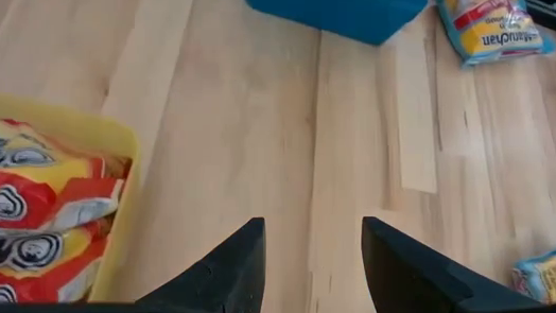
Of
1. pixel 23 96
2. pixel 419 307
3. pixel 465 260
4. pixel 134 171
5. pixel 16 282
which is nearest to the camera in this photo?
pixel 419 307

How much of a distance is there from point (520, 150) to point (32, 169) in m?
0.465

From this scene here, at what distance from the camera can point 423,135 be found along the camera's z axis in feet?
1.198

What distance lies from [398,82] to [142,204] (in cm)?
29.3

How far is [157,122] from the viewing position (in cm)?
28.9

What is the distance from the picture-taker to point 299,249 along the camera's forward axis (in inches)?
10.95

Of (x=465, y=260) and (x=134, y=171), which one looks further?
(x=465, y=260)

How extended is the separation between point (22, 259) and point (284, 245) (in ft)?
0.574

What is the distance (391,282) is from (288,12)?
337 mm

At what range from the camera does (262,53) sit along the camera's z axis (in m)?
0.348

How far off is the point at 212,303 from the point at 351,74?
1.132 feet

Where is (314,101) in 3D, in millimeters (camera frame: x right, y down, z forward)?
(36, -54, 342)

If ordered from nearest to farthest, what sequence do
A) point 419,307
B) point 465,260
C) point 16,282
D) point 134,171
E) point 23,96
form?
point 419,307
point 16,282
point 134,171
point 23,96
point 465,260

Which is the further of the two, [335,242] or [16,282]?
[335,242]

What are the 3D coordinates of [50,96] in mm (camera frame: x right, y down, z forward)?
(-178, -47, 273)

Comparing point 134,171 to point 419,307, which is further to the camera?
point 134,171

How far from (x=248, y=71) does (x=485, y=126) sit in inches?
11.10

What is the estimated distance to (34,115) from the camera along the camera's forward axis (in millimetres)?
202

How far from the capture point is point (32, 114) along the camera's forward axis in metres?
0.202

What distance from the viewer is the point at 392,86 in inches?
14.95

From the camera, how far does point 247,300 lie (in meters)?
0.074

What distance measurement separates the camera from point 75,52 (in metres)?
0.293

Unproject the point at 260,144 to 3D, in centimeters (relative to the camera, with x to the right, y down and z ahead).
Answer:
(-1.5, -1.0, 30.7)
